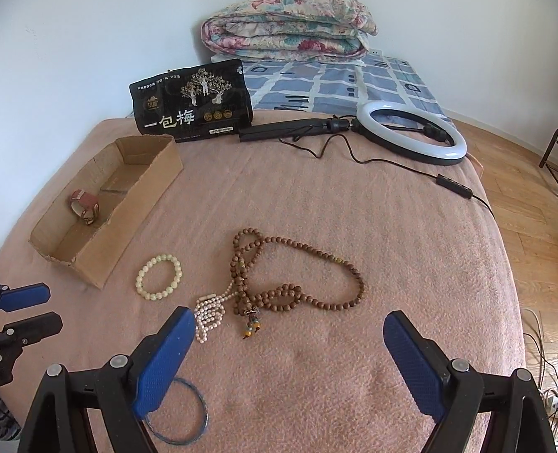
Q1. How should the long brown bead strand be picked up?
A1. Grip it gently and lift slowly so the loops don't snag or tangle with the white beads beside it.

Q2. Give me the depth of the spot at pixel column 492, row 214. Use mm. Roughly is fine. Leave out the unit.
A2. 326

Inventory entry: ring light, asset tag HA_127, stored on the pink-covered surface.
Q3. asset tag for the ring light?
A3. HA_127

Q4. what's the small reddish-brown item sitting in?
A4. the open cardboard box

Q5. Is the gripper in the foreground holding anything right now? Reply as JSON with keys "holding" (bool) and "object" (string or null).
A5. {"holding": false, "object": null}

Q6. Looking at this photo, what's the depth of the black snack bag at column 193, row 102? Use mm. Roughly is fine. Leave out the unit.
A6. 432

